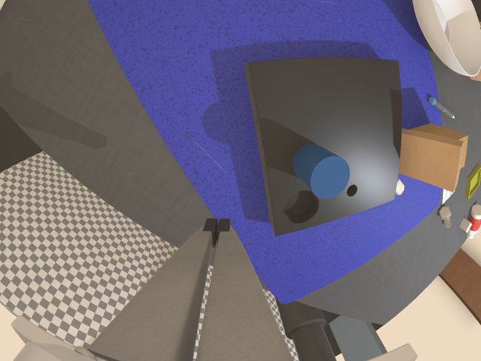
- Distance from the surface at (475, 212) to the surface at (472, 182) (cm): 12.6
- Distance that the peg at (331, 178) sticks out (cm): 4.0
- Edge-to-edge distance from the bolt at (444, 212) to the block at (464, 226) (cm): 13.8
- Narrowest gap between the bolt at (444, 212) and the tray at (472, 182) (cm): 9.0
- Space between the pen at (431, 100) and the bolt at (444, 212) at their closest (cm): 18.5
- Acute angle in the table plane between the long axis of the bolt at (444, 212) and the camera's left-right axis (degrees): 36
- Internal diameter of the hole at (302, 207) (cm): 3.9
